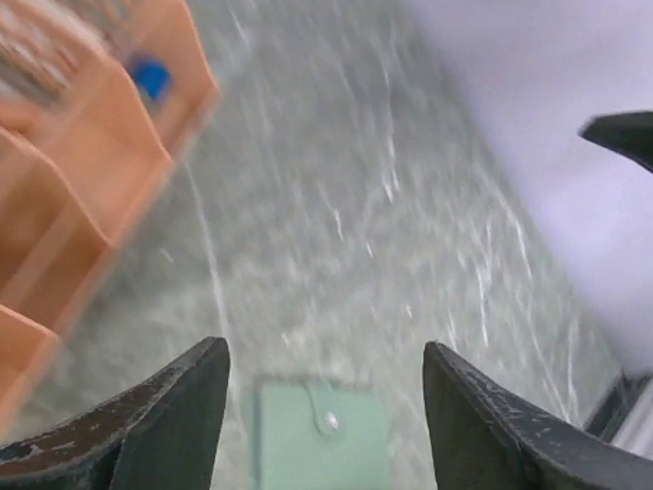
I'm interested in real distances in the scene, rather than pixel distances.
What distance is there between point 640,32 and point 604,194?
0.174 m

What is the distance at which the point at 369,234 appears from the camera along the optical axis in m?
0.523

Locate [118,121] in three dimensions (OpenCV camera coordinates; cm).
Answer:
(-13.6, -8.0, 37.2)

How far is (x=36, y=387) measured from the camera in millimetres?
327

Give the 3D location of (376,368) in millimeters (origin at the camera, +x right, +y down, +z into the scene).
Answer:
(42, 104, 467)

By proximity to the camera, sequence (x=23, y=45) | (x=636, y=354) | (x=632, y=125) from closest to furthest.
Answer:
(x=632, y=125) → (x=23, y=45) → (x=636, y=354)

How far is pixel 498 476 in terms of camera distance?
0.291ft

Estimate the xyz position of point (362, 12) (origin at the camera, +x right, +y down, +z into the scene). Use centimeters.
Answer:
(4.1, -26.3, 65.5)

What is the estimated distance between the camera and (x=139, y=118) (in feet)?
1.207

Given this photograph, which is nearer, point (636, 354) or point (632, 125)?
point (632, 125)

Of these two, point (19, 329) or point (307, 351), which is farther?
point (307, 351)

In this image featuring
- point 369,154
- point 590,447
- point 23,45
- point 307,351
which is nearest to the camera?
point 590,447

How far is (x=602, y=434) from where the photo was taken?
0.593 meters

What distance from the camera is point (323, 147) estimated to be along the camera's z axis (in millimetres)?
536

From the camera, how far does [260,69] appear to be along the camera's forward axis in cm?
53.2

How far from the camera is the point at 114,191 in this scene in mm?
373

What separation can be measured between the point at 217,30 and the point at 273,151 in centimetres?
12.5

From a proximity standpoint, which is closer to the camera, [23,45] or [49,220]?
[49,220]

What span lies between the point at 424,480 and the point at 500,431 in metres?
0.394

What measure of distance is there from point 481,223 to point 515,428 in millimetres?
554

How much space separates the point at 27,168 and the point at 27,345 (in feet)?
0.300

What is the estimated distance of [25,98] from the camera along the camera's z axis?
36.7cm

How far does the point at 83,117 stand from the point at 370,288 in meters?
0.267
